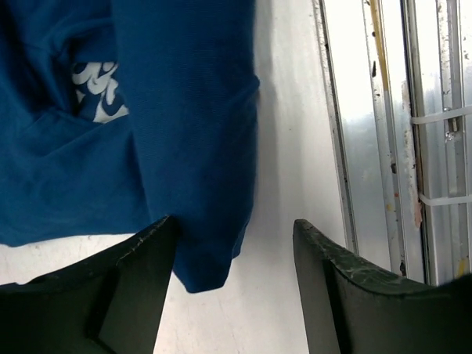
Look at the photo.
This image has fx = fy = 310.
Prompt: aim check on the navy cloth seen at (79, 176), tolerance 2in
Response: nope

